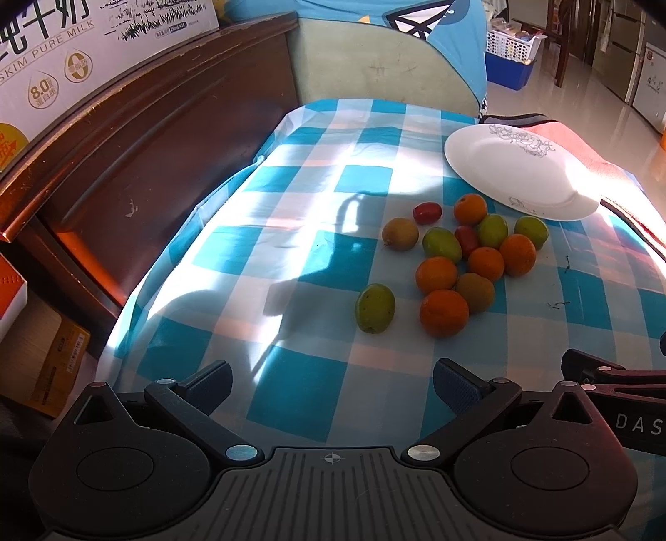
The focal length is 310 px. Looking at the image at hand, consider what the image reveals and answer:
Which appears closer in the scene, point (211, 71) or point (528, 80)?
point (211, 71)

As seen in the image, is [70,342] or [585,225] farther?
[70,342]

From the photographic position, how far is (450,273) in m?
0.210

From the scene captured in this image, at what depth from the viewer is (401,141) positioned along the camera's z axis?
0.370 metres

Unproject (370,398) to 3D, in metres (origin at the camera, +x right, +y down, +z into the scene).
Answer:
(0.024, 0.072, 0.192)

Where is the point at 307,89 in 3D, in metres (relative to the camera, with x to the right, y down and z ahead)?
(-0.046, -0.347, 0.465)

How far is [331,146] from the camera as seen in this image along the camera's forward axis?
1.246ft

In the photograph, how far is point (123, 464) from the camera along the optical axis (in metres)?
0.046

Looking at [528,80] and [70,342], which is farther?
[528,80]

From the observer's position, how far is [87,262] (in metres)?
0.184

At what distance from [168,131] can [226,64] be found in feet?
0.385

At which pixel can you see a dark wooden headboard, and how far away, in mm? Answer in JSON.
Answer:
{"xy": [146, 137], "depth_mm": 207}

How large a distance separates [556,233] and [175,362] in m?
0.369

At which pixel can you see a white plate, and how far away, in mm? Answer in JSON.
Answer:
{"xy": [516, 171], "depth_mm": 308}

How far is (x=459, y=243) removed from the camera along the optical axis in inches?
9.11

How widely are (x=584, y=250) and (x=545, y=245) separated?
0.172 ft

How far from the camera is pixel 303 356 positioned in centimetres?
21.3

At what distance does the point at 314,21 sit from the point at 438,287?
0.456 metres

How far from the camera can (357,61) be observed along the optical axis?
40.2 centimetres
